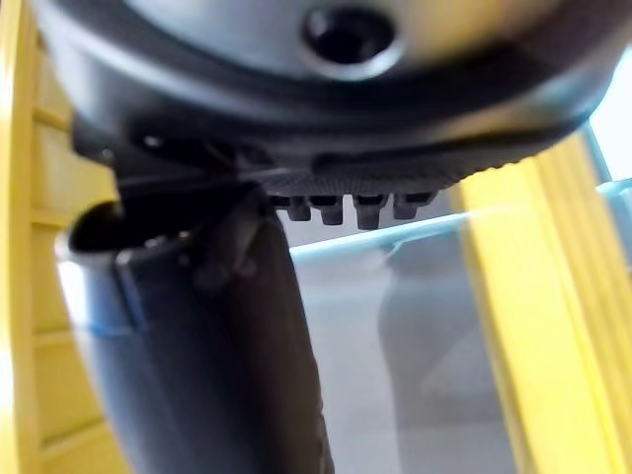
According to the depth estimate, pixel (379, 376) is 17.1 cm from the camera.
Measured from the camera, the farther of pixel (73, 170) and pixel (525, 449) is pixel (73, 170).
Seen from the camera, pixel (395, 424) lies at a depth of 16.4 cm.
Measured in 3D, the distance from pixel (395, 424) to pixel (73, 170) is 23.5 cm.
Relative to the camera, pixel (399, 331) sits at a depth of 17.1 cm.
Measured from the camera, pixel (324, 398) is 17.2 cm away.
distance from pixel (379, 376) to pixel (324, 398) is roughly 3.4 cm
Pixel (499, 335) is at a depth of 15.3 cm.
